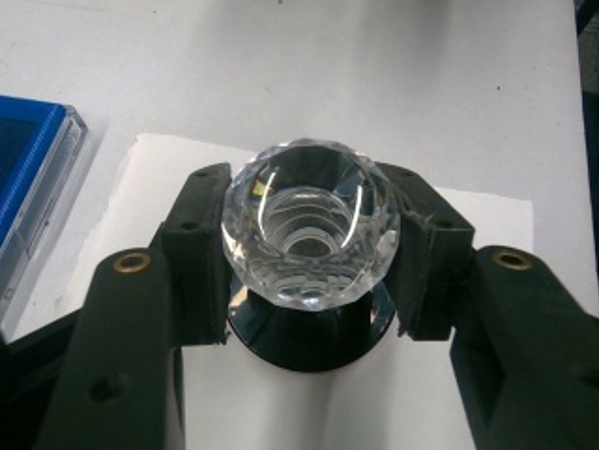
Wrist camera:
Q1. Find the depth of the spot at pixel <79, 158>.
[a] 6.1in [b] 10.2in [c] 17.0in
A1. a

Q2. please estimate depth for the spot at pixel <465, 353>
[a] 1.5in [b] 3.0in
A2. b

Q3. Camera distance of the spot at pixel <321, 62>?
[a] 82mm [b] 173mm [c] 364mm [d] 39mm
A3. b

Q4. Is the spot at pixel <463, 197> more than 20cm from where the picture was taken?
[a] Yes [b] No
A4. b

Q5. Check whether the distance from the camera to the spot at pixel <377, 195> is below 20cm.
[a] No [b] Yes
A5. b

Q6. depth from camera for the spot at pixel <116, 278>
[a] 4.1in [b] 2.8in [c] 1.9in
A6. b

